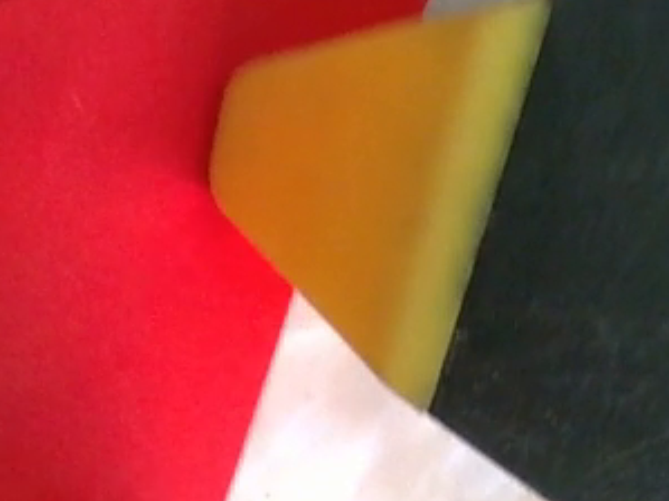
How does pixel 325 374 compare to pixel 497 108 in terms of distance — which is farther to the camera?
pixel 325 374

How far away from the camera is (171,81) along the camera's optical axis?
0.319ft

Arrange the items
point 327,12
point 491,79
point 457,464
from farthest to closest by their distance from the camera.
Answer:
point 457,464
point 327,12
point 491,79

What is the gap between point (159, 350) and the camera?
0.337ft

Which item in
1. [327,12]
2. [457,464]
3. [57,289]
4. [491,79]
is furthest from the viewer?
[457,464]

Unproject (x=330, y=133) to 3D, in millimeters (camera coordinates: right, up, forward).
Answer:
(-1, 10, 82)

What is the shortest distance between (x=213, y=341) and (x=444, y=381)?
0.142ft

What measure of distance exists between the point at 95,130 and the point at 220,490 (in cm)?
5.2

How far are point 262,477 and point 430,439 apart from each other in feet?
0.131

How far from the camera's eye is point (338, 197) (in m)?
0.080

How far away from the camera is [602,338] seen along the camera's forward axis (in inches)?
2.71

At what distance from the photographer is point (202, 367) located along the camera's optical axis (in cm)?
10.8

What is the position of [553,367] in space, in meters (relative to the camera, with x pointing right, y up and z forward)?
(0.017, -0.009, 0.070)

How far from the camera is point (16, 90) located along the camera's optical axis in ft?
0.276

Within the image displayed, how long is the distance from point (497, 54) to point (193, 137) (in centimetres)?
4.3

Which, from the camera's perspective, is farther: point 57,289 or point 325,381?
point 325,381

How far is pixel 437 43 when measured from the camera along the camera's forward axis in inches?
2.78

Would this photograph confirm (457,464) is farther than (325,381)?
Yes

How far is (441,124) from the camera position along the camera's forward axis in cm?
7.0

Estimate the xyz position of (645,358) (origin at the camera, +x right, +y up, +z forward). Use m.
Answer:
(0.023, -0.008, 0.068)

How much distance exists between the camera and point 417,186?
0.236 ft
